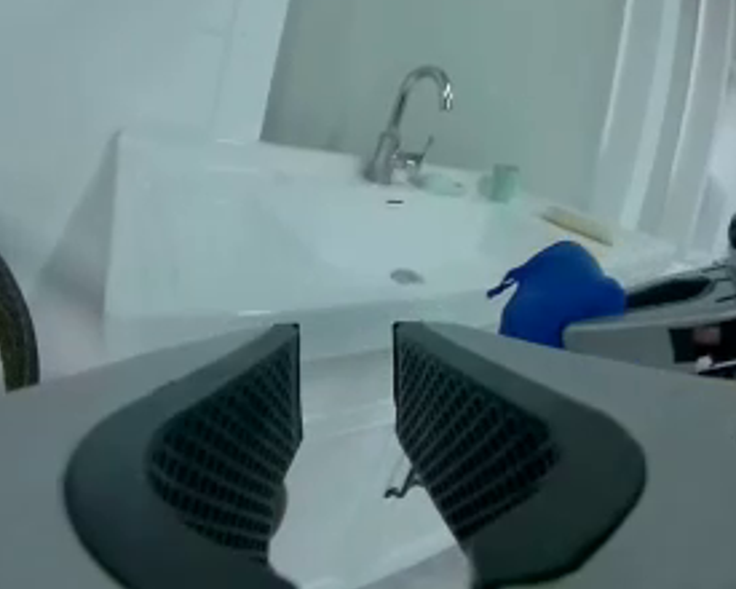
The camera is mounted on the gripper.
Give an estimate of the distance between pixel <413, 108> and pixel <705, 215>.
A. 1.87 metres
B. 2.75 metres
B
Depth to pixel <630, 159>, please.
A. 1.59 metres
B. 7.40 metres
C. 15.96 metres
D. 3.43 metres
A
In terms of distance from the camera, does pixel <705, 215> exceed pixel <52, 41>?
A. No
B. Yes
B
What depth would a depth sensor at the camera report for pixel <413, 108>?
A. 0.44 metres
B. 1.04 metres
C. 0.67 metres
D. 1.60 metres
B
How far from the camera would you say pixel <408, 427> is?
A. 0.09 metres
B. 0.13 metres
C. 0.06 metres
B
